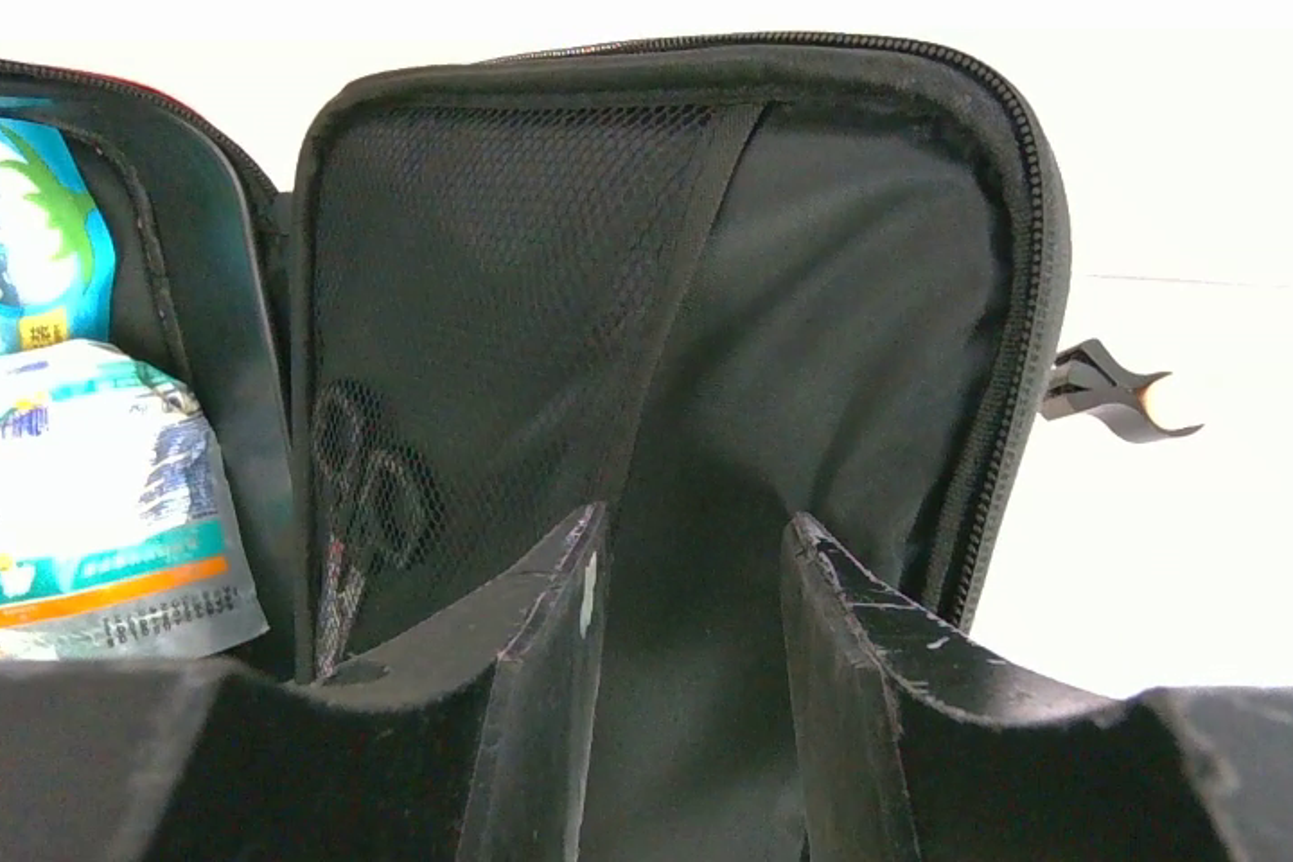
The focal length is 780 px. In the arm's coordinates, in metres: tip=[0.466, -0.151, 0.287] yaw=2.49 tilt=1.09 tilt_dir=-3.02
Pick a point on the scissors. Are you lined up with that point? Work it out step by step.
Scissors: at (378, 489)
Where the gripper would land, going straight down: (187, 411)
Gap right in the picture ≈ 0.008 m
Gap up in the picture ≈ -0.013 m
Picture right, in the arm's axes = (cos(yaw), sin(yaw)) = (cos(2.49), sin(2.49)) = (-0.795, 0.606)
Picture up, in the arm's axes = (-sin(yaw), cos(yaw)) = (-0.606, -0.795)
Move = gap right × picture right + gap up × picture up = 0.008 × (-0.795, 0.606) + (-0.013) × (-0.606, -0.795) = (0.002, 0.015) m
Target = tip + move = (0.466, -0.151) + (0.002, 0.015) = (0.468, -0.136) m
Length of the move = √(0.002² + 0.015²) = 0.015 m
Lined up (within 0.02 m)? 0.015 < 0.02, so yes
